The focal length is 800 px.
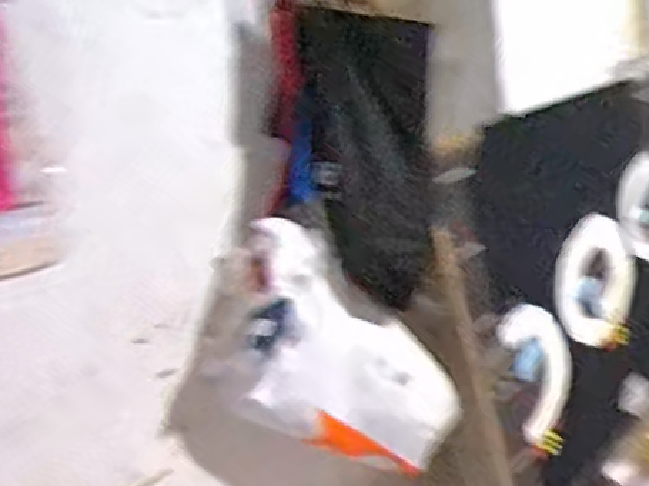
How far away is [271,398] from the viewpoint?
0.979 m

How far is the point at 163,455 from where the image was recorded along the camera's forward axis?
1017mm

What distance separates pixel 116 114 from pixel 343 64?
33.7 cm

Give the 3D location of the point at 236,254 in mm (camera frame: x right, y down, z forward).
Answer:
(-114, 15, 1038)

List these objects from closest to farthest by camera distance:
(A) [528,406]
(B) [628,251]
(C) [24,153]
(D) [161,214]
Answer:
(C) [24,153] → (A) [528,406] → (D) [161,214] → (B) [628,251]

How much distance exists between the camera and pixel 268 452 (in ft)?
3.730

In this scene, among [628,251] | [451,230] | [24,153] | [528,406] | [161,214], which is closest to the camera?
[24,153]

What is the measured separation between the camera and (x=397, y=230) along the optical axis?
977 millimetres

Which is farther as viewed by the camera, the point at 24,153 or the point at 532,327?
the point at 532,327

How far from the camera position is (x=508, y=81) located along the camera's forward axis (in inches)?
45.70

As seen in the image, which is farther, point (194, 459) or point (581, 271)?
point (581, 271)

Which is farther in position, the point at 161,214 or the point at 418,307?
the point at 161,214

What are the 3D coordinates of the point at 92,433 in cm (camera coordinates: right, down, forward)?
(-27.4, 22.5, 95.2)

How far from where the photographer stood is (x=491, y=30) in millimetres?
1186

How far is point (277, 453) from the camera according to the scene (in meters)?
1.147

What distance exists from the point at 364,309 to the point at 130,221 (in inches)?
15.03

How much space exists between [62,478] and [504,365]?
1.940 ft

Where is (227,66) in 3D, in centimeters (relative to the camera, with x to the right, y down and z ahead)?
(-15.3, -28.0, 127.1)

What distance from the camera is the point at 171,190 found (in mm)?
1292

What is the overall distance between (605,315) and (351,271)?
524 mm

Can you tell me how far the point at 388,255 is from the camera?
0.987 m

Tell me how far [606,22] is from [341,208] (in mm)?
909

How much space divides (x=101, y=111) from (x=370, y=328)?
450 millimetres
